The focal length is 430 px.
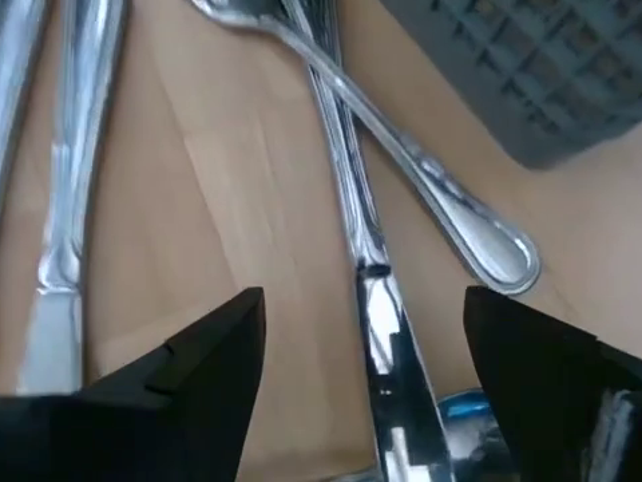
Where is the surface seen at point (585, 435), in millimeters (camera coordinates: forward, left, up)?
(64, -40, -29)

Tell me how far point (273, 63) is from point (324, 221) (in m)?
0.062

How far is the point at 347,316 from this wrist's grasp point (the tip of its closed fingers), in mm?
33

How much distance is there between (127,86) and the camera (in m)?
0.154

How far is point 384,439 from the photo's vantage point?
13.1 cm

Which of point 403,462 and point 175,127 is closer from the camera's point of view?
point 403,462

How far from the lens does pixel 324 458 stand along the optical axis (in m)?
0.134

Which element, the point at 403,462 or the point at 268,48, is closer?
the point at 403,462

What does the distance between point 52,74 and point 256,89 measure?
72mm

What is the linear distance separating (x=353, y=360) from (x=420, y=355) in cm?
2.1

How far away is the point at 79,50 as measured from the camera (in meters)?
0.154

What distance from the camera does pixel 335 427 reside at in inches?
5.33

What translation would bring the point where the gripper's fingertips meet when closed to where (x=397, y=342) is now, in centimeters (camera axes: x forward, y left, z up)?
(2.7, -1.2, -1.4)

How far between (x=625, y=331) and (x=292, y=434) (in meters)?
0.116

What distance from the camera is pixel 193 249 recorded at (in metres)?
0.144

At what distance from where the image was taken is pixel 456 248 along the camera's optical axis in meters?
0.146

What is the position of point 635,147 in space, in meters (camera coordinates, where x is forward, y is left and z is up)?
(0.154, -0.115, 0.034)

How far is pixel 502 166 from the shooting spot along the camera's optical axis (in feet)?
0.498

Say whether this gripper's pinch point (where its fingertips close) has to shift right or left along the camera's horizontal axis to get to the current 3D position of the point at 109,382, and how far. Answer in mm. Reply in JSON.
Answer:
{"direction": "left", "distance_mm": 43}

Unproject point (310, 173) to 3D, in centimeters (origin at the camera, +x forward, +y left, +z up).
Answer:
(15.0, 0.3, 2.3)

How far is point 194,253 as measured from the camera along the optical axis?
14.4 cm

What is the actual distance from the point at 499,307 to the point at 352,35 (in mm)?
117

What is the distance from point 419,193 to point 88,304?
115 millimetres

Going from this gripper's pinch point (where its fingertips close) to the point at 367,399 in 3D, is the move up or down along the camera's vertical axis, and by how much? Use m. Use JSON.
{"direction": "down", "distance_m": 0.032}
